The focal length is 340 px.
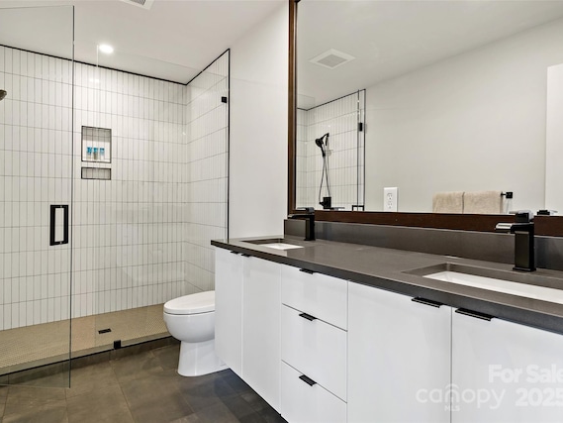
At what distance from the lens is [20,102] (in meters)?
2.05

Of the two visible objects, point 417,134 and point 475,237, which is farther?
point 417,134

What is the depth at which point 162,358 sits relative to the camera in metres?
2.51

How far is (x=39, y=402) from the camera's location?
1917 millimetres

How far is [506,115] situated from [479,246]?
501 mm

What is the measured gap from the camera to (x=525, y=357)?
2.38ft

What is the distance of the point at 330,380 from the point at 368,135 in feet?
4.00

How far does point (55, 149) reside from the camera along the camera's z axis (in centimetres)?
227

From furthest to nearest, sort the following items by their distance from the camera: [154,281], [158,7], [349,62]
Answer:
1. [154,281]
2. [158,7]
3. [349,62]

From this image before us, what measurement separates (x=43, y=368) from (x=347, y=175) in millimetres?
2234

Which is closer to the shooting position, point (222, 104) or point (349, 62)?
point (349, 62)

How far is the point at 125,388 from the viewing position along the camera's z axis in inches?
81.8

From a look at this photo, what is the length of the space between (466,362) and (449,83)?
1.17m

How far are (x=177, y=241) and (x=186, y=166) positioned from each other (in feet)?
2.16

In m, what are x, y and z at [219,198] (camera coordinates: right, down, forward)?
(-0.55, -0.11, 2.98)

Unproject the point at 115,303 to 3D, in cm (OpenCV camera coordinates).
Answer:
(-138, 76, 281)

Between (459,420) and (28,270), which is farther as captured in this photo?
(28,270)

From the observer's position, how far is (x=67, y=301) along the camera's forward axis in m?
2.34

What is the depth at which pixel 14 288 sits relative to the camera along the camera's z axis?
220cm

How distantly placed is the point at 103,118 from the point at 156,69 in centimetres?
66

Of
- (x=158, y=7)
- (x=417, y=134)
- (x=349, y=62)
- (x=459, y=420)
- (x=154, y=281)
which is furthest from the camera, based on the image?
(x=154, y=281)

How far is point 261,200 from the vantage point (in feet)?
8.45

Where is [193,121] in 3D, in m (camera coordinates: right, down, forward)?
(-0.79, -0.81, 3.05)
